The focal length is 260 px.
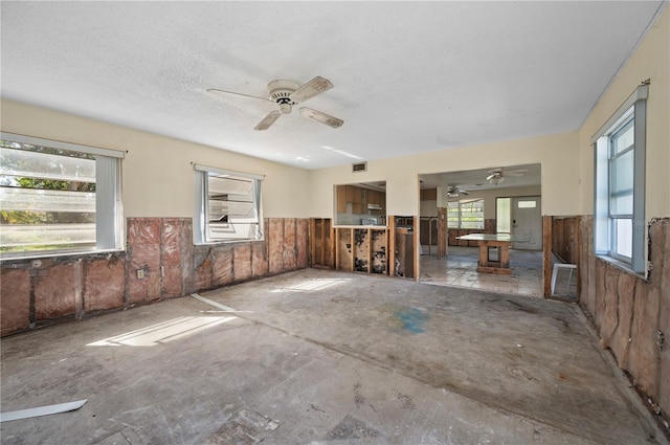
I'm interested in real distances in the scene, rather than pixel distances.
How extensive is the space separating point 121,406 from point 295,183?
543 centimetres

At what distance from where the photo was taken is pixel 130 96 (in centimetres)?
284

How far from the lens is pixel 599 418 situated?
5.51 ft

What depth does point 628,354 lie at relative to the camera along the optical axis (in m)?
2.08

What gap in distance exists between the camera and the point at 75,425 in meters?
1.65

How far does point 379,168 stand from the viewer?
5883 millimetres

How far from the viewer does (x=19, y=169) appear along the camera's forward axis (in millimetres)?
3025

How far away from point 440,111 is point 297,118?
183 centimetres

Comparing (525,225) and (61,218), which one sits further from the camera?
(525,225)

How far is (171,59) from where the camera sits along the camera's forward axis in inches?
85.1

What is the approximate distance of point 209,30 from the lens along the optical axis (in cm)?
184

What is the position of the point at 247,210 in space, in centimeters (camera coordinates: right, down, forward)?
(-186, -25, 554)

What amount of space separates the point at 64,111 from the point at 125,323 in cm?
275

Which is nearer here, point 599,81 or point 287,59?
point 287,59

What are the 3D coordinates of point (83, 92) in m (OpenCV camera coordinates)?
(-2.66, -1.37, 2.74)

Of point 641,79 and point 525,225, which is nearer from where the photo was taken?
point 641,79

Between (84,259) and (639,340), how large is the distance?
19.0 ft

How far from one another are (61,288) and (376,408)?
4.00m

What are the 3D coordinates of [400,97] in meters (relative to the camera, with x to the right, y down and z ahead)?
(0.73, -1.39, 2.89)

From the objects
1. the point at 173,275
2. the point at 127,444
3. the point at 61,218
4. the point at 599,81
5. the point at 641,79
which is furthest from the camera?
the point at 173,275

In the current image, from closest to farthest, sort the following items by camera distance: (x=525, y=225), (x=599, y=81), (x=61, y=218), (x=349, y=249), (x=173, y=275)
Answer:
(x=599, y=81) → (x=61, y=218) → (x=173, y=275) → (x=349, y=249) → (x=525, y=225)

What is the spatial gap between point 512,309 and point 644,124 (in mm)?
2647

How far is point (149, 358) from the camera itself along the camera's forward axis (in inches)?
95.6
